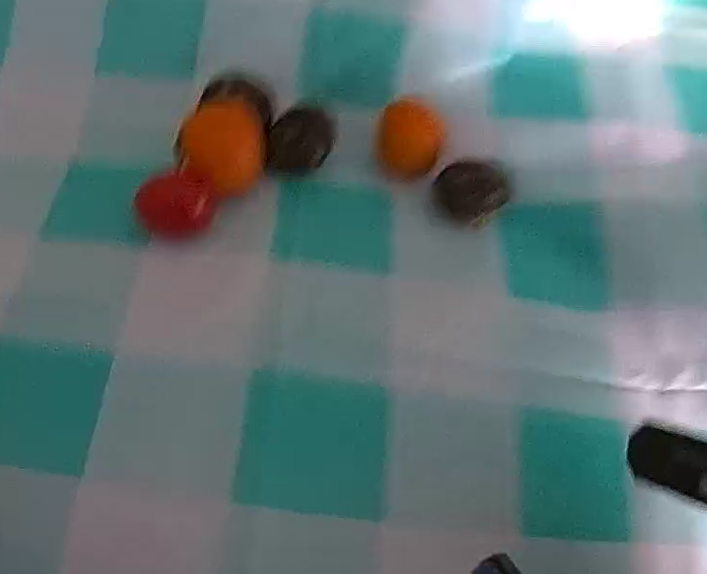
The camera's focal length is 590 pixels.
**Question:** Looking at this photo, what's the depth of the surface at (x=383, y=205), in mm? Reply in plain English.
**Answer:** The depth of the surface at (x=383, y=205) is 299 mm.

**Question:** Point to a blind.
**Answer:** There isn't a blind in this view.

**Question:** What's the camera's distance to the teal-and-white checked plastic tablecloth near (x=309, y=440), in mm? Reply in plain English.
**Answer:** The teal-and-white checked plastic tablecloth near (x=309, y=440) appears at a camera distance of 218 mm.

